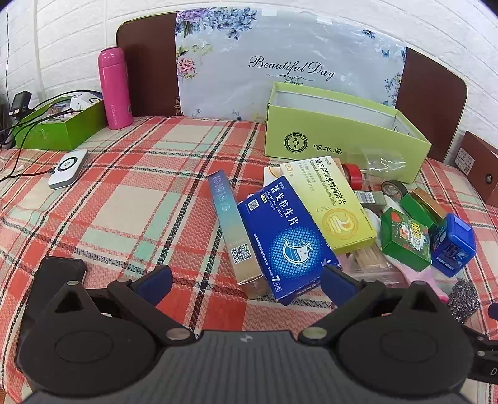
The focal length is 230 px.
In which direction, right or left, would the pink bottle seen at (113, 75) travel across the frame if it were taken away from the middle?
left

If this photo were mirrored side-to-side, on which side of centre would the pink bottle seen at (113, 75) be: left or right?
right

